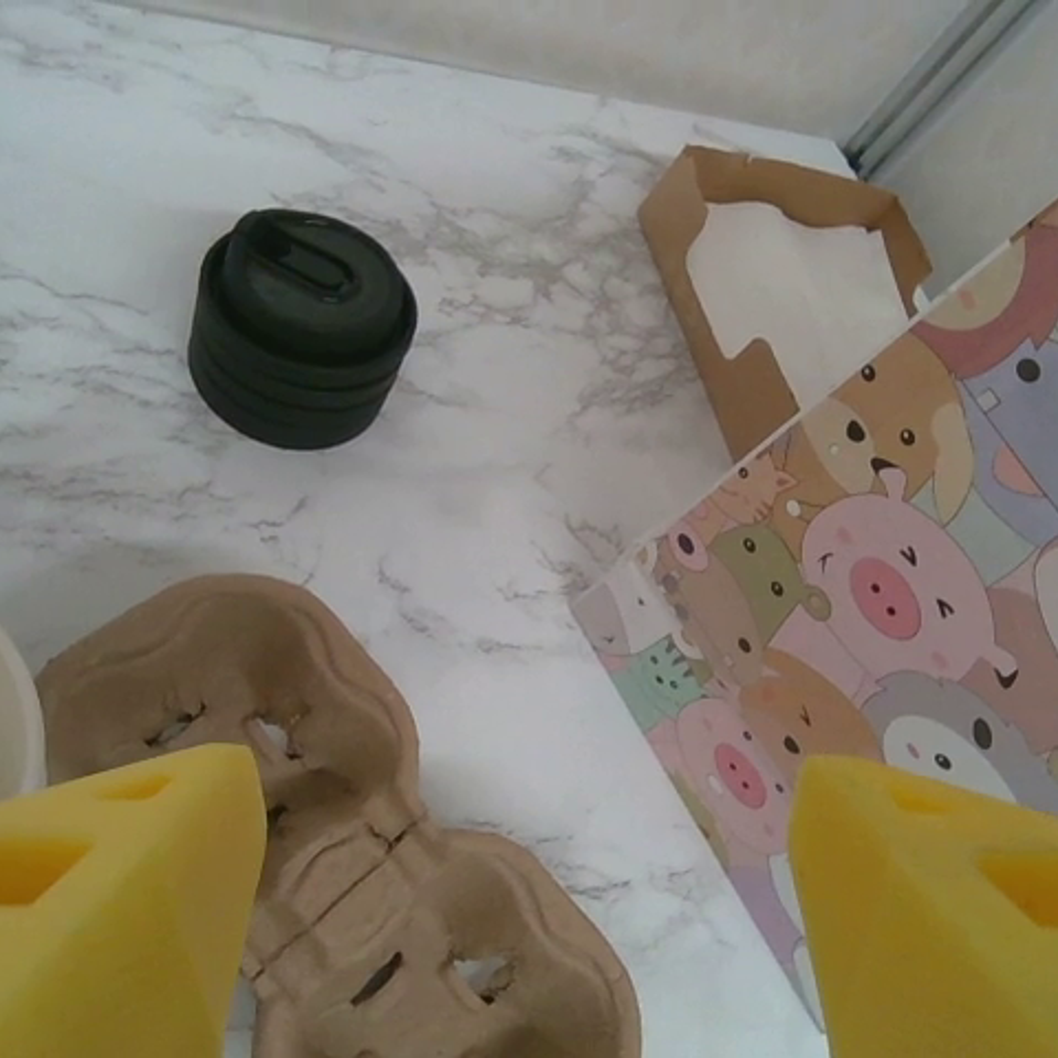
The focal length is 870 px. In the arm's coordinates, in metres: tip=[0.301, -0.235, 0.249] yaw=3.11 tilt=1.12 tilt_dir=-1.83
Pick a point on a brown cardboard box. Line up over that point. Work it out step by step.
Brown cardboard box: pixel (752, 397)
Going straight down, the gripper lands at: (215, 959)
Gap right in the picture: about 0.226 m
Gap up in the picture: about 0.289 m
Picture right, in the arm's axes = (cos(yaw), sin(yaw)) = (cos(3.11), sin(3.11)) = (-1.000, 0.032)
Picture up, in the arm's axes = (-sin(yaw), cos(yaw)) = (-0.032, -1.000)
Move = gap right * picture right + gap up * picture up = 0.226 * (-1.000, 0.032) + 0.289 * (-0.032, -1.000) = (-0.235, -0.282) m
New position = tip + move = (0.301, -0.235) + (-0.235, -0.282) = (0.066, -0.517) m
Length of the move = sqrt((-0.235)^2 + (-0.282)^2) = 0.367 m
Lined up before moving (within 0.02 m)? 0.367 >= 0.02, so no
